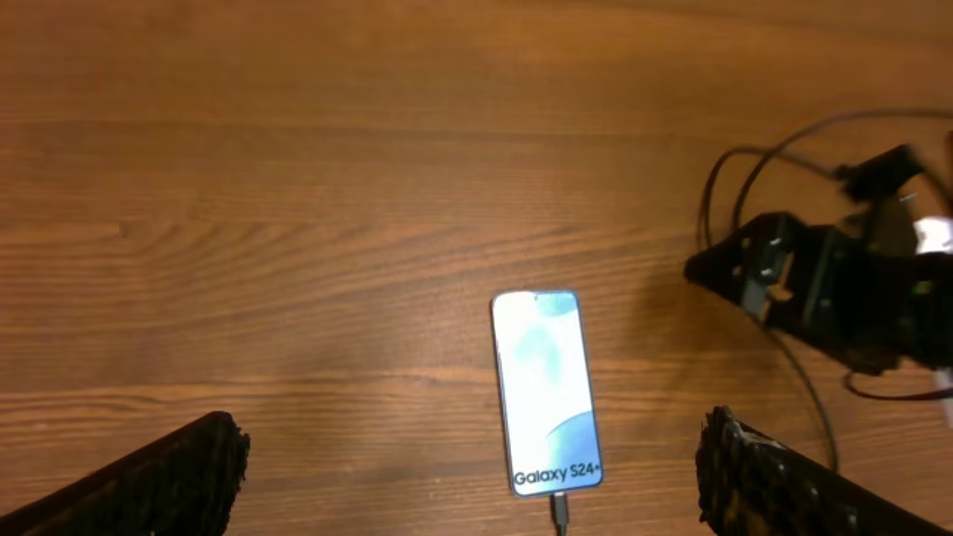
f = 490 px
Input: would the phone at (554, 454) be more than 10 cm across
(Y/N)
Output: N
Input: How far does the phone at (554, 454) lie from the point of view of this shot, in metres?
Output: 0.379 m
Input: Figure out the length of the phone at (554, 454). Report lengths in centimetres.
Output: 15.8 cm
